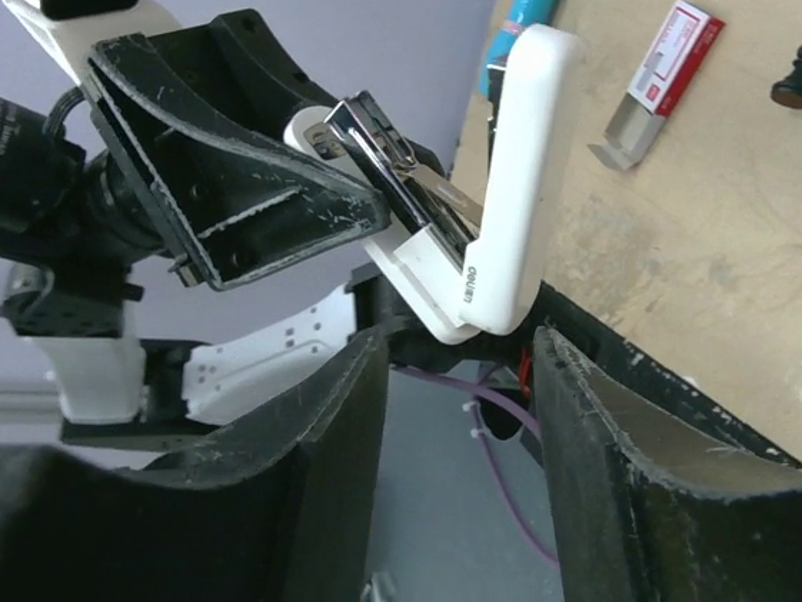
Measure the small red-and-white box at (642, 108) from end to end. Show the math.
Physical size ~ 11.8 cm
Opposite edges: (609, 165), (702, 10)
Size in the image = sqrt((702 - 609)**2 + (165 - 10)**2) = 181 px
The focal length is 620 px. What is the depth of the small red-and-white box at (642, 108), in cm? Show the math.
Distance = focal length * physical size / size in the image = 620 * 11.8 / 181 = 40.4 cm
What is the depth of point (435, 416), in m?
0.667
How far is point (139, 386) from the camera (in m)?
0.465
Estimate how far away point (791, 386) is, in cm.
32.3
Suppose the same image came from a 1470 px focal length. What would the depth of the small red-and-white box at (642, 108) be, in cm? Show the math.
Distance = focal length * physical size / size in the image = 1470 * 11.8 / 181 = 95.8 cm
